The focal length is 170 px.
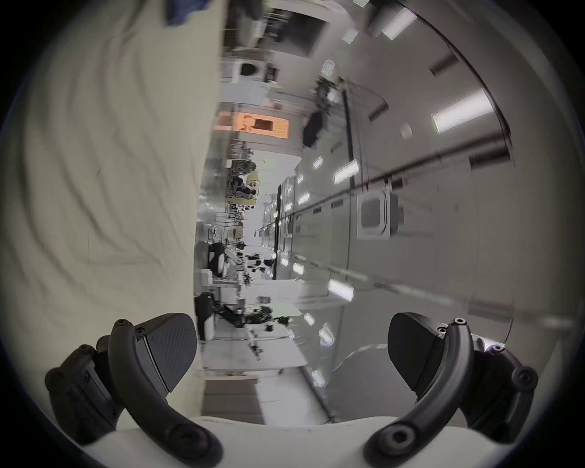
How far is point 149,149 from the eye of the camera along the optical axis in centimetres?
25.4
